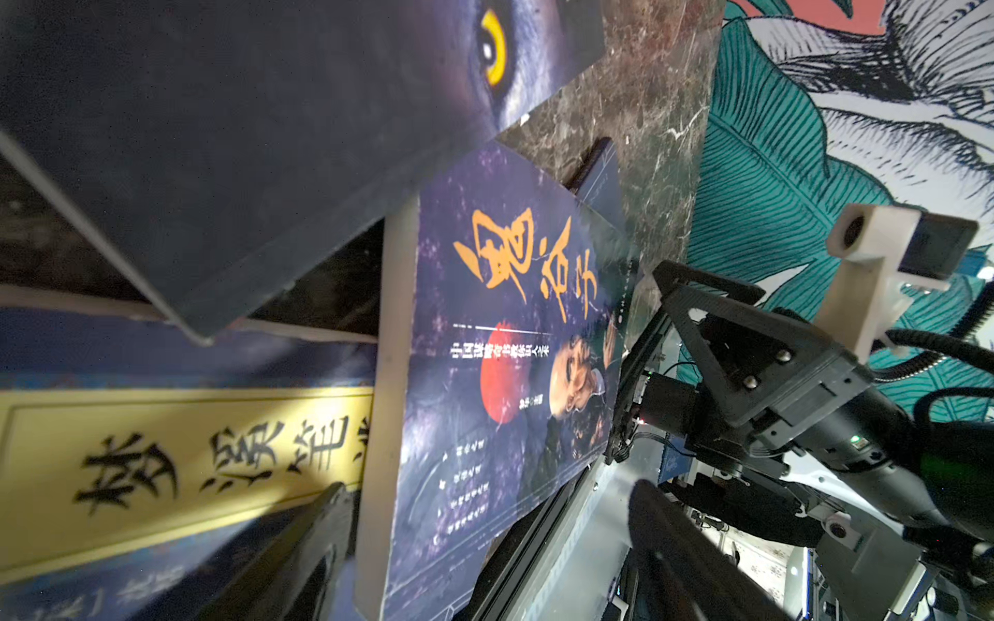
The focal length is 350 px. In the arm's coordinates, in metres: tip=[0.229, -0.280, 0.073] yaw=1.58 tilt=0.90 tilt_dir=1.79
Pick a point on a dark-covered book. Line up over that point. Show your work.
Dark-covered book: pixel (222, 134)
Going straight down, the gripper lands at: (428, 463)
Gap right in the picture ≈ -0.035 m
Gap up in the picture ≈ 0.084 m
Picture right, in the arm's axes = (cos(yaw), sin(yaw)) = (cos(1.58), sin(1.58)) = (-0.009, 1.000)
Picture up, in the arm's axes = (-sin(yaw), cos(yaw)) = (-1.000, -0.009)
Move = gap right * picture right + gap up * picture up = -0.035 * (-0.009, 1.000) + 0.084 * (-1.000, -0.009) = (-0.084, -0.036) m
Target = tip + move = (0.229, -0.280) + (-0.084, -0.036) = (0.145, -0.316) m
Length of the move = sqrt((-0.084)^2 + (-0.036)^2) = 0.091 m
Lined up before moving (within 0.02 m)? 0.091 >= 0.02, so no
